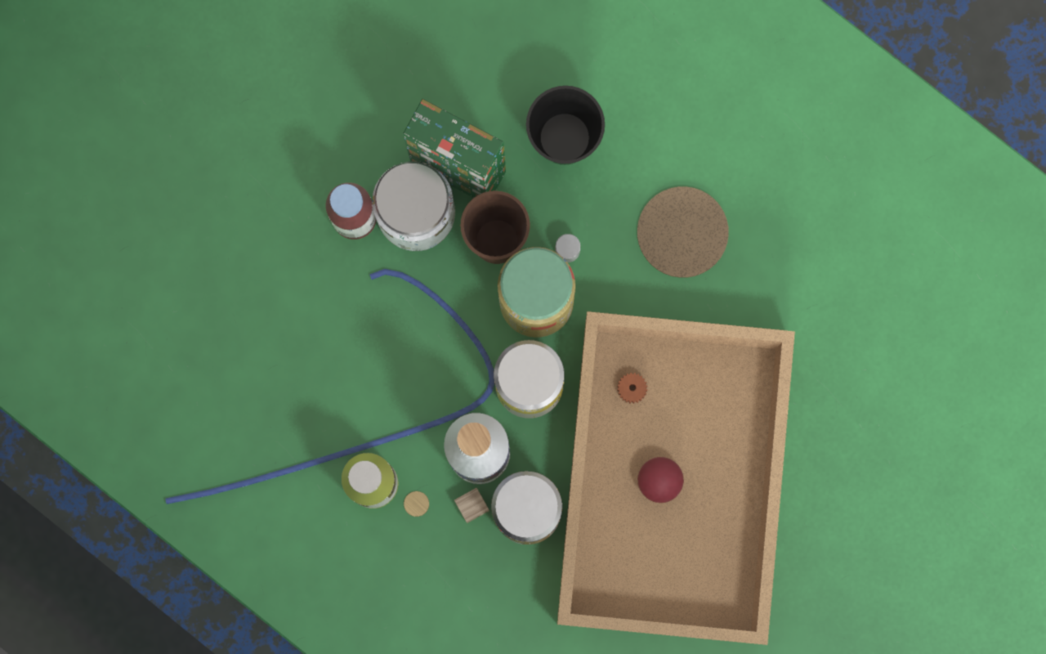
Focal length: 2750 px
1. The cup at (565, 124) is how far from the camera? (in meters) Leave out the unit.
2.73
2. The coin at (416, 503) is how far from the camera? (in meters) Leave out the unit.
2.70
3. The cylinder at (568, 247) is how far from the camera? (in meters) Leave out the unit.
2.69
4. The spot at (426, 217) is how far from the camera? (in meters) Leave out the unit.
2.63
